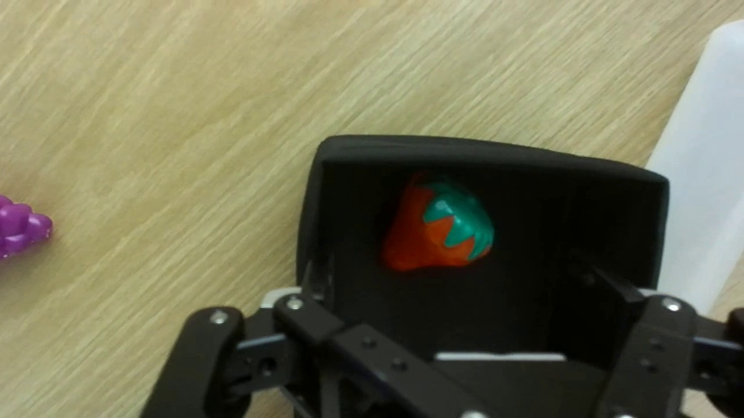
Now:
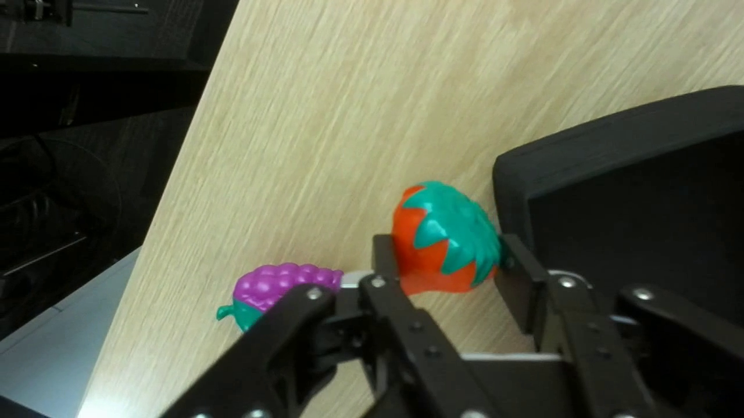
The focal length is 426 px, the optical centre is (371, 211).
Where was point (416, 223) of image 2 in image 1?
moved
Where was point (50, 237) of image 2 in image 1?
out of view
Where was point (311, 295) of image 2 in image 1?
on the gripper
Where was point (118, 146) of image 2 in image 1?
out of view
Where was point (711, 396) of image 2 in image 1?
on the gripper
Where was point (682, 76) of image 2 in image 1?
[470, 78]
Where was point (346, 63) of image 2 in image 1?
out of view
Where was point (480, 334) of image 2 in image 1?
hidden
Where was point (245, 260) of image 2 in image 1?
out of view
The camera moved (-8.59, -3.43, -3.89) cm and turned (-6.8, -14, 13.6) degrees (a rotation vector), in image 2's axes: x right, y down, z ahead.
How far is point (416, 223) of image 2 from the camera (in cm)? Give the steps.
Same point in image 1: it moved, so can't triangulate
Depth by eye ≈ 15.6 cm
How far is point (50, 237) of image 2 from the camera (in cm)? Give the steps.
Same point in image 1: out of view, so can't triangulate
Depth by eye ≈ 49.2 cm
